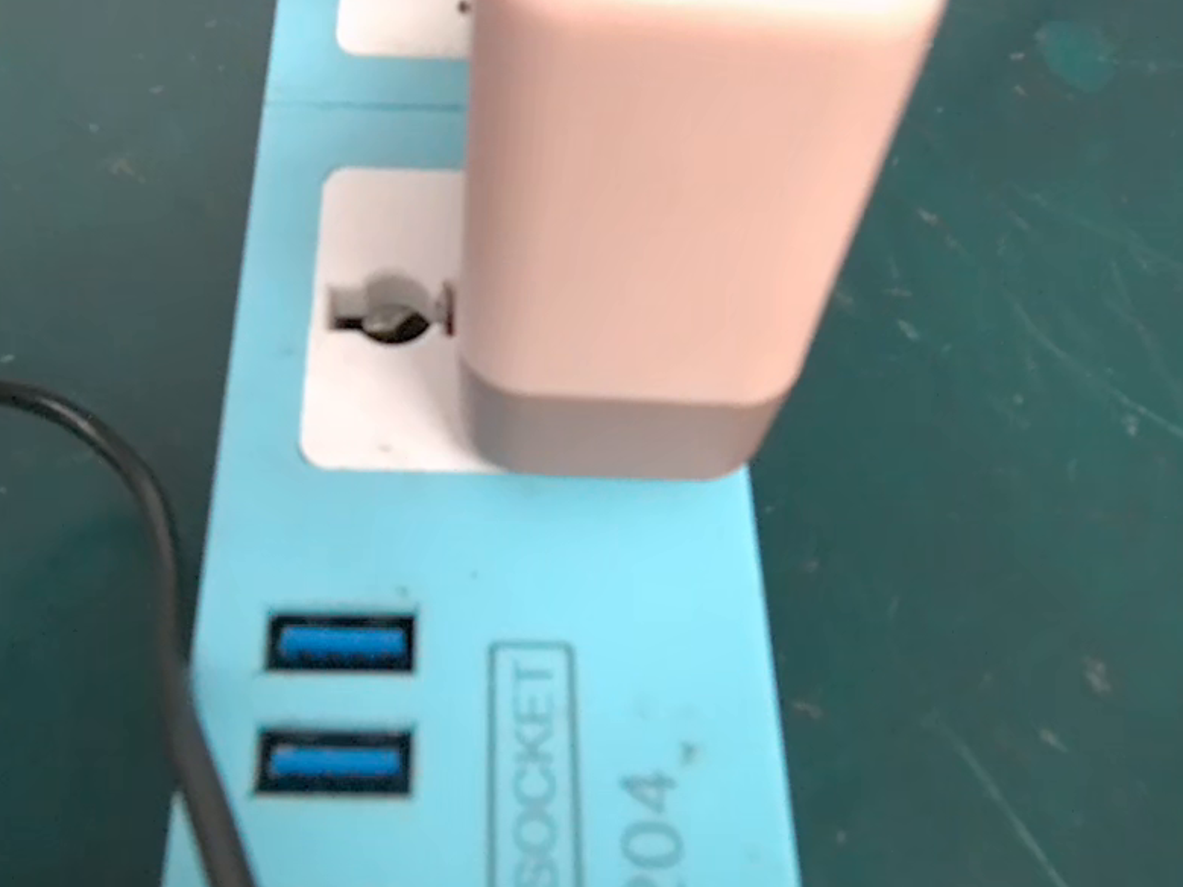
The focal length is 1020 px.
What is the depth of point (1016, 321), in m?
0.131
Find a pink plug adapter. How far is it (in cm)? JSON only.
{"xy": [703, 22], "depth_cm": 5.2}
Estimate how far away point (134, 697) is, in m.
0.105
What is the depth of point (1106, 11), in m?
0.158
